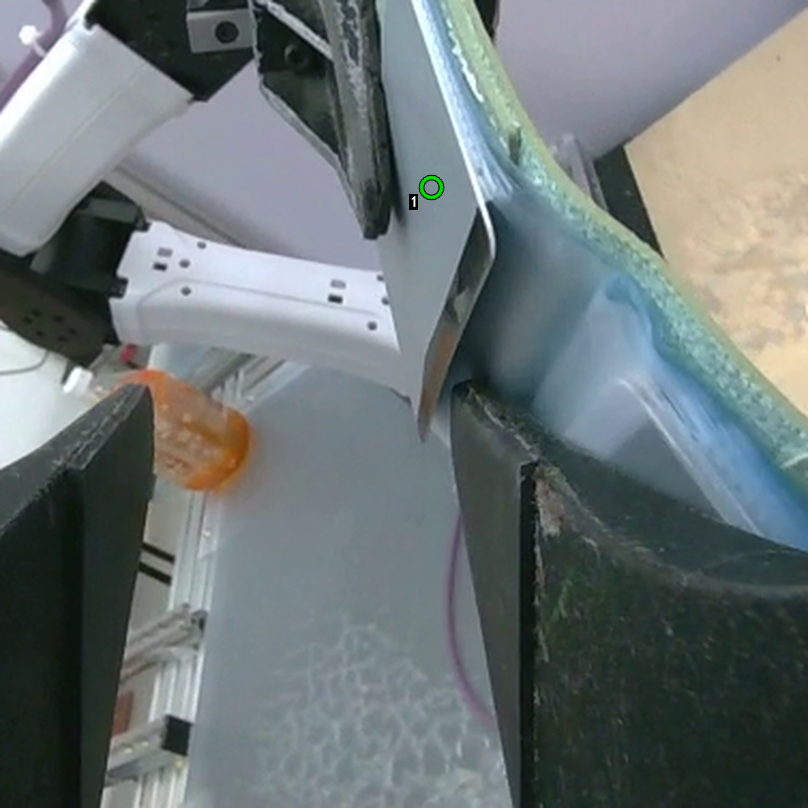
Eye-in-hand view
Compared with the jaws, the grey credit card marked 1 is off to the right.
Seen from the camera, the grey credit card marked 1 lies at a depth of 12.9 cm.
